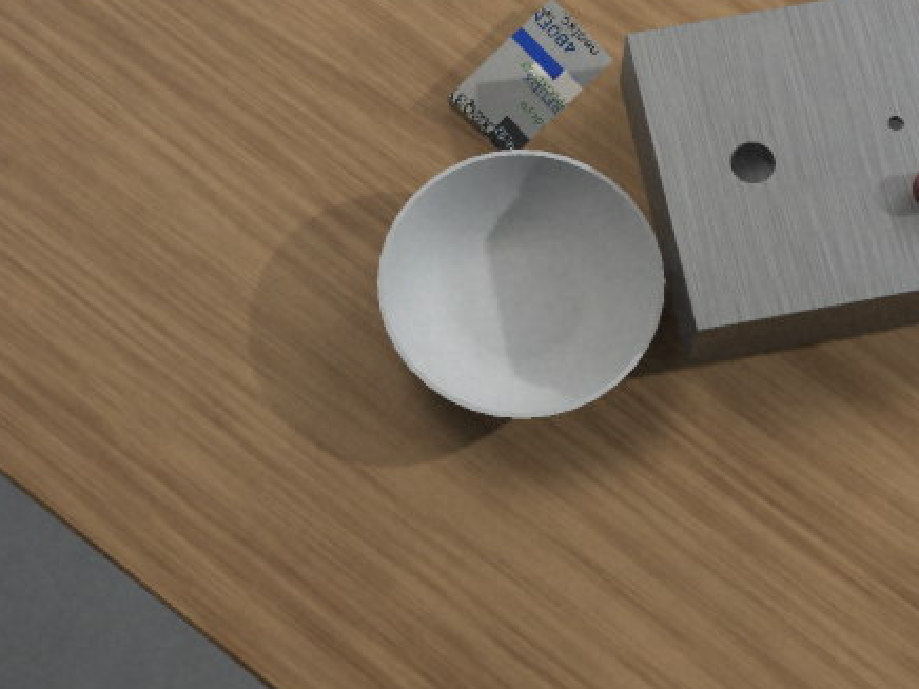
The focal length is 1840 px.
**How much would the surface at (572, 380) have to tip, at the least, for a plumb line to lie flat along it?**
47 deg

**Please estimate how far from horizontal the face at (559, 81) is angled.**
15 deg

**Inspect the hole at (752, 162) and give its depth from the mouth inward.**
1.6 cm

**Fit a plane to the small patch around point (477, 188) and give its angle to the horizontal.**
52 deg

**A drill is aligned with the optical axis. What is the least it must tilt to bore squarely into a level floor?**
19 deg

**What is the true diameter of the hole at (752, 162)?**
2.6 cm

